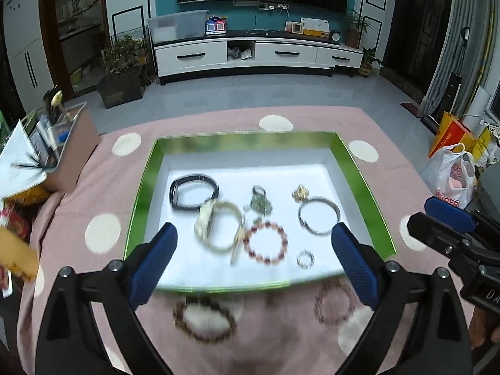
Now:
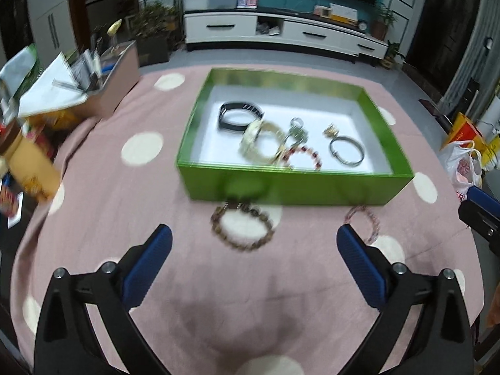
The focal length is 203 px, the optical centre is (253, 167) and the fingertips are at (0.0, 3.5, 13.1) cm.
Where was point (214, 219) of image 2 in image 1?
[176, 316]
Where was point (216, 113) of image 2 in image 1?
[168, 190]
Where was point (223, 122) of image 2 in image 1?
[175, 204]
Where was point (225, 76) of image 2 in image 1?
[176, 143]
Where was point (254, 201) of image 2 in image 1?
[213, 295]
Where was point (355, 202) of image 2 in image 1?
[327, 279]
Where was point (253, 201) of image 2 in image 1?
[212, 295]
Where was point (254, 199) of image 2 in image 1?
[213, 295]
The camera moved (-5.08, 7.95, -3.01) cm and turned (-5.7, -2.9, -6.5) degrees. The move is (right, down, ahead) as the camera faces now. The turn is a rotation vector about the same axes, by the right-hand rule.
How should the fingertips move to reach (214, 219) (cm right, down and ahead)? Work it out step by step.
Same point in image 1: (176, 316)
Lens distortion: too large to triangulate
Estimated depth ≈ 22.0 cm
Right of the camera ≈ -4.4 cm
Down from the camera ≈ 5.9 cm
Offset = (right, down, depth) - fingertips = (-4.4, 5.9, 22.0) - (0.0, 3.5, 13.1) = (-4.4, 2.4, 8.9) cm
Between the fingers? no
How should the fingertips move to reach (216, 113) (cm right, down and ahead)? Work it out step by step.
Same point in image 1: (168, 190)
Lens distortion: small
Without the rotation = (168, 190) rotated by (5.7, 2.9, 6.5) degrees = (179, 161)
Parallax in y = 161 - 113 = 48 px
Pixels from centre = 161 - 167 = -6 px
Depth = (focal length * move down - pixels from centre * move ahead) / parallax = (203 * 7.95 - (-6) * (-3.01)) / 48 = (1613.85 - 18.06) / 48 = 1595.79 / 48 = 33.2 cm
Right of the camera ≈ -6.3 cm
Down from the camera ≈ -9.2 cm
Offset = (right, down, depth) - fingertips = (-6.3, -9.2, 33.2) - (0.0, 3.5, 13.1) = (-6.3, -12.7, 20.1) cm
Between the fingers? no
